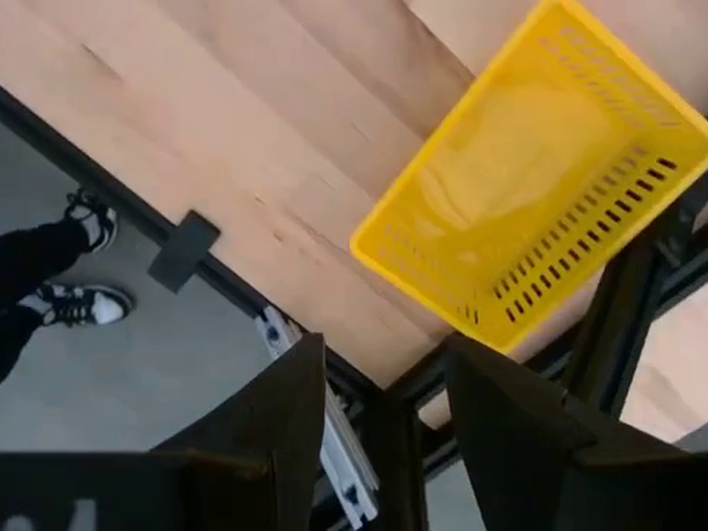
Can you estimate how far the yellow basket @ (543, 176) is from pixel (52, 216)?
(A) 259.5 cm
(B) 128.3 cm
B
Which is closer to where the photo was taken from, pixel (52, 216) or pixel (316, 120)?
(A) pixel (52, 216)
(B) pixel (316, 120)
B
At what distance from the camera does the yellow basket @ (543, 176) appear?
(A) 42.1 cm
(B) 61.3 cm
(C) 89.2 cm
(D) 29.0 cm
D
Nearer to camera: pixel (272, 238), or pixel (307, 368)?
(A) pixel (307, 368)
(B) pixel (272, 238)
A
Looking at this photo, what's the depth of pixel (123, 285)?
(A) 346.3 cm
(B) 209.4 cm
(C) 572.7 cm
(D) 126.6 cm
D
Can you tell how far pixel (114, 99) is from the camera?
(A) 29.2 cm
(B) 16.0 cm
A
What is the depth value of pixel (418, 366)?
(A) 34.8 cm
(B) 12.7 cm
(C) 21.0 cm
A
Let me check the distance from pixel (114, 99) to pixel (307, 368).
(A) 51.7 cm
(B) 27.6 cm
B
